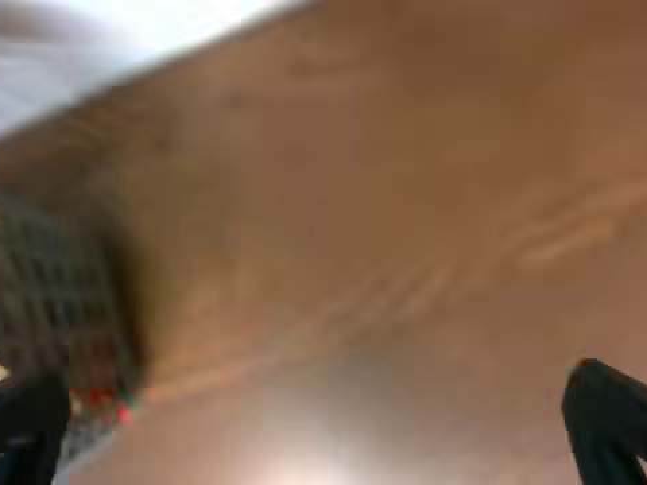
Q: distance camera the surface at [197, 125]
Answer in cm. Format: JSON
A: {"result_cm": 47.4}
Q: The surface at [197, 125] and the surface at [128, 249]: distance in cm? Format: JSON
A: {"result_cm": 15.3}
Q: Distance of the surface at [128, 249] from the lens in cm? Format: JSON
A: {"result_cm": 46.8}
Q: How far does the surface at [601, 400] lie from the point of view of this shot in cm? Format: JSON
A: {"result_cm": 8.1}
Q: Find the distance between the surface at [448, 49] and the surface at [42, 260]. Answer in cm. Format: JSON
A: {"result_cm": 42.2}
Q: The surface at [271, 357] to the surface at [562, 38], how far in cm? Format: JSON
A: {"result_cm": 42.5}
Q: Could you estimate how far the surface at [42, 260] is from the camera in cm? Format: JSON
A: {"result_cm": 35.1}
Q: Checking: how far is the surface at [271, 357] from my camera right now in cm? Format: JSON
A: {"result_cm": 43.0}
